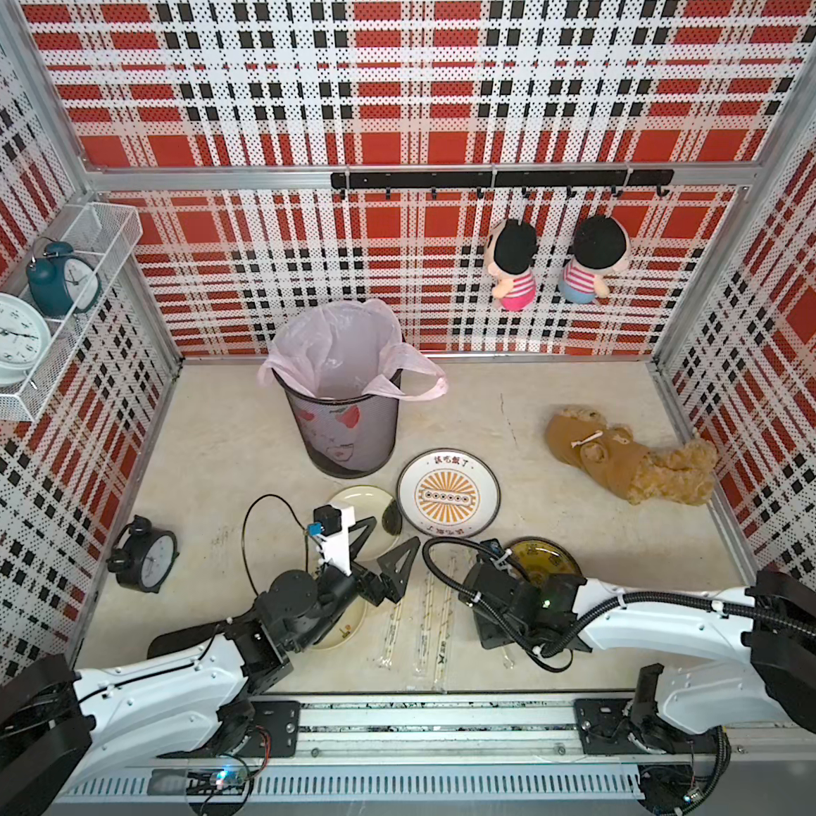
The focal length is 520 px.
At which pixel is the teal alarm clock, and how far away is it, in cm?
(61, 284), 72.4 cm
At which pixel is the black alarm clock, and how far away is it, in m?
(143, 557), 0.827 m
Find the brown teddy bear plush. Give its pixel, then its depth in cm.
(683, 472), 90.2 cm
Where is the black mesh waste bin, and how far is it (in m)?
(347, 436), 0.906 m
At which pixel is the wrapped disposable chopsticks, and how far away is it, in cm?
(445, 624), 84.8 cm
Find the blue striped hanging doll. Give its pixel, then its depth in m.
(601, 244), 0.934 m
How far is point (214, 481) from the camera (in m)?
1.037
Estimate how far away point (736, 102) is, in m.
0.841
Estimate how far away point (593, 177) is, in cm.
90.7
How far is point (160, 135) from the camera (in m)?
0.871
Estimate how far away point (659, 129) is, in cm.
86.6
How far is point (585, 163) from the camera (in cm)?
92.1
